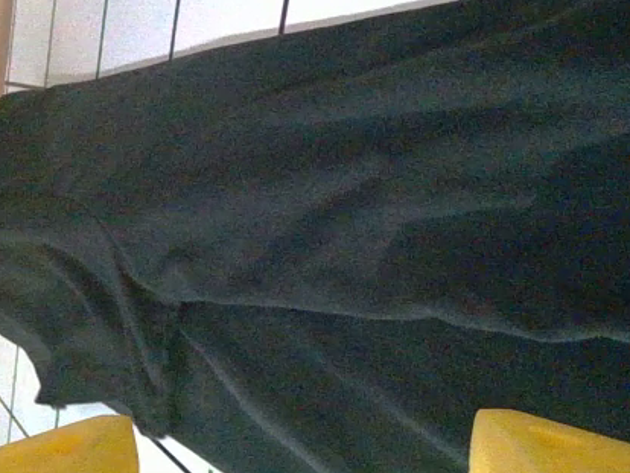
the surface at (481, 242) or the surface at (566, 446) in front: The surface at (566, 446)
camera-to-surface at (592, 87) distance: 18 centimetres
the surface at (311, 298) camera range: 26 centimetres
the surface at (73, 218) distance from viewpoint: 35 centimetres
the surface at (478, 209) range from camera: 21 centimetres
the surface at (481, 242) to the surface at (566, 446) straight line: 13 centimetres
